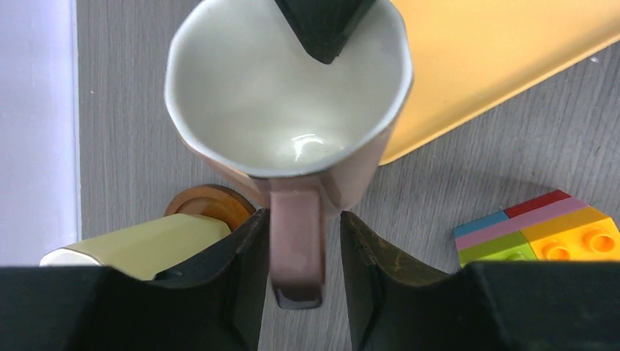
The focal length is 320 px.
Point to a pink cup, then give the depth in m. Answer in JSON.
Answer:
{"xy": [292, 95], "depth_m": 0.137}

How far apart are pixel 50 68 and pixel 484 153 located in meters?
0.40

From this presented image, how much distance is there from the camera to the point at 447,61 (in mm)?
192

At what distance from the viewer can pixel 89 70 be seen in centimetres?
30.5

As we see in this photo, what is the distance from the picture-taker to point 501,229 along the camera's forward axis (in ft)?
0.56

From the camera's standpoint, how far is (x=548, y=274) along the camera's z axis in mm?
33

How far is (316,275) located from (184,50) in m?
0.08

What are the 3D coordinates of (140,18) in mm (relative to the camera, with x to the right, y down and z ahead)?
(-147, -138, 272)

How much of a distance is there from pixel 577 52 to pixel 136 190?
351mm

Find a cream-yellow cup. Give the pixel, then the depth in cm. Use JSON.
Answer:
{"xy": [140, 241], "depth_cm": 18.5}

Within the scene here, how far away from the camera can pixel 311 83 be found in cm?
13.3

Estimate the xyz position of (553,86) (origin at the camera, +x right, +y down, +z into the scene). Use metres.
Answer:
(0.139, -0.052, 0.177)

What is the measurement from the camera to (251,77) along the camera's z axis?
0.412 feet

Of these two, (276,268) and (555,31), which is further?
(555,31)

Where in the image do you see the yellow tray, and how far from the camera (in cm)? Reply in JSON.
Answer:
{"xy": [497, 59], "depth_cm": 18.3}

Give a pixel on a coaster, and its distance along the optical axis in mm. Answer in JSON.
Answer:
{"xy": [208, 205], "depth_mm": 267}

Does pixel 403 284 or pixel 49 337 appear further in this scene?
pixel 403 284

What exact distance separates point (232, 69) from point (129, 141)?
0.23 meters

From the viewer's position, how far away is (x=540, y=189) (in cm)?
18.7

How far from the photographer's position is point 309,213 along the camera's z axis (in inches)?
3.75

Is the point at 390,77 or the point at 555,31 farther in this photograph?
the point at 555,31
